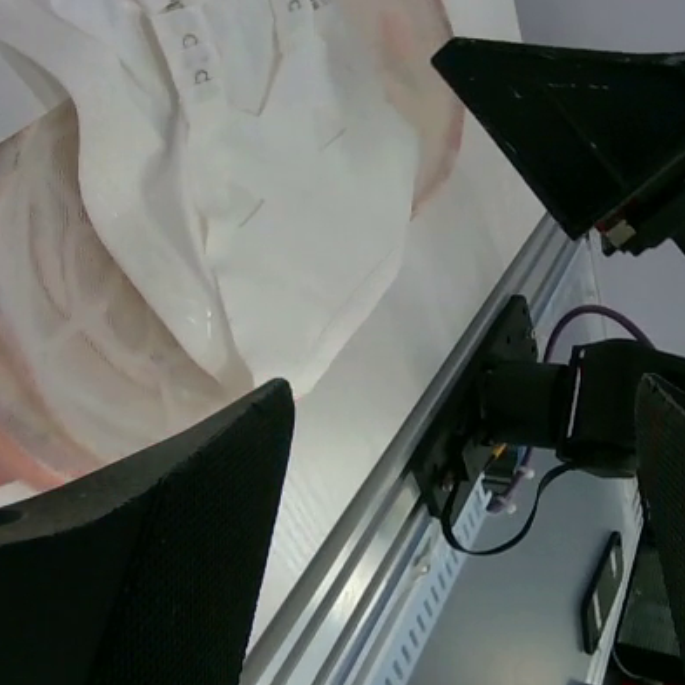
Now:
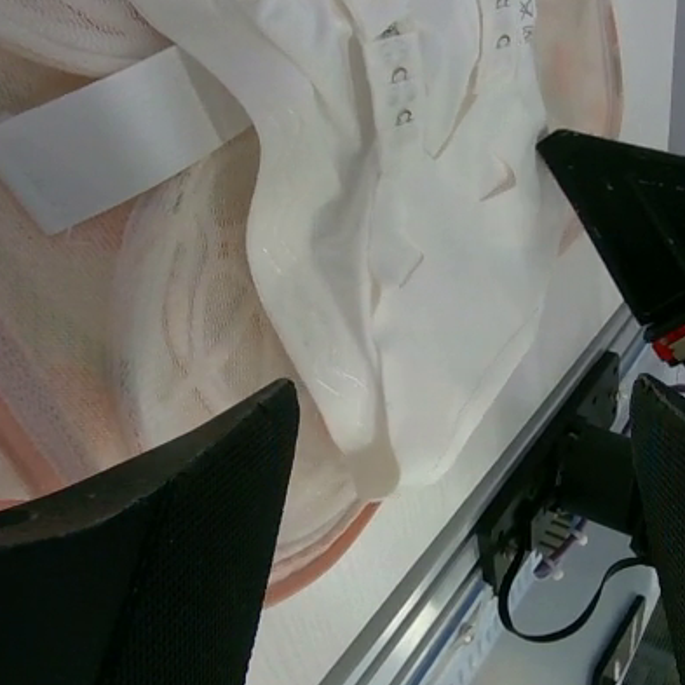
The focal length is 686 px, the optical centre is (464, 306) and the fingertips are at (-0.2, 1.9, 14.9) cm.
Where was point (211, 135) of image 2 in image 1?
[36, 104]
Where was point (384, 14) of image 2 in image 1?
out of view
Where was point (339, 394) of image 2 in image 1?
[187, 318]
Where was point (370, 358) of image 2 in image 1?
[208, 282]
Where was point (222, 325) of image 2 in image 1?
[96, 279]
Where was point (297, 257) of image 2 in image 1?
[130, 203]
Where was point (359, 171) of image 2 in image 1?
[174, 126]
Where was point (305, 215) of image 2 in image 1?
[132, 167]
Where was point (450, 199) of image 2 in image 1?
[280, 146]
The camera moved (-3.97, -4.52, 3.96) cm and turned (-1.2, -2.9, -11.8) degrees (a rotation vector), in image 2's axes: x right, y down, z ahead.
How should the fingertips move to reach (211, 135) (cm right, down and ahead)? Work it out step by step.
Match in image 1: (36, 104)
Lens distortion: small
Corrected for the turn = (36, 104) rotated by (1.2, 2.9, 11.8) degrees = (130, 16)
Parallax in y = 16 − 135 = -119 px
Pixels from centre = 16 − 306 = -290 px
Depth = (focal length × move down − pixels from centre × move ahead) ÷ parallax = (686 × (-4.52) − (-290) × 3.96) ÷ (-119) = (-3100.72 − (-1148.4)) ÷ (-119) = -1952.32 ÷ (-119) = 16.4 cm
Right of the camera = (x − centre x) × depth ÷ focal length = (211 − 464) × 16.4 ÷ 686 = -6.0 cm
Down from the camera = (y − centre y) × depth ÷ focal length = (135 − 306) × 16.4 ÷ 686 = -4.1 cm
Offset = (right, down, depth) − fingertips = (-6.0, -4.1, 16.4) − (-0.2, 1.9, 14.9) = (-5.8, -6.0, 1.5) cm
Between the fingers? no
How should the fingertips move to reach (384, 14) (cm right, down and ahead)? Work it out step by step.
Match in image 1: out of view, so can't triangulate
Depth by eye ≈ 17.3 cm
Right of the camera = (x − centre x) × depth ÷ focal length = (384 − 464) × 17.3 ÷ 686 = -2.0 cm
Down from the camera = (y − centre y) × depth ÷ focal length = (14 − 306) × 17.3 ÷ 686 = -7.4 cm
Offset = (right, down, depth) − fingertips = (-2.0, -7.4, 17.3) − (-0.2, 1.9, 14.9) = (-1.8, -9.3, 2.4) cm
Between the fingers? no
